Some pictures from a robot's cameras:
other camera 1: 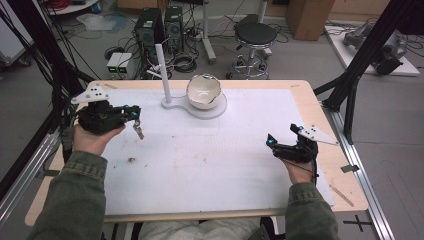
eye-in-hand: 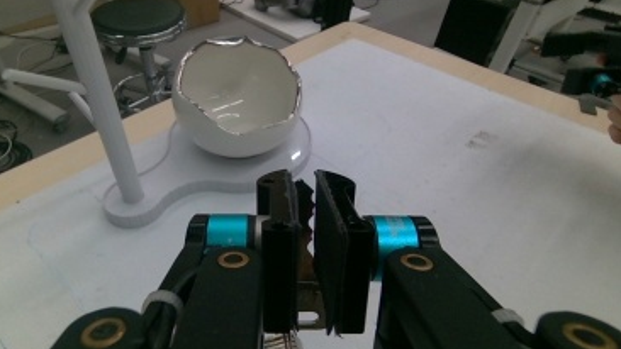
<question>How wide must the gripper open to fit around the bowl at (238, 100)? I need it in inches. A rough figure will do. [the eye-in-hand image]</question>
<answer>Approx. 5 in</answer>
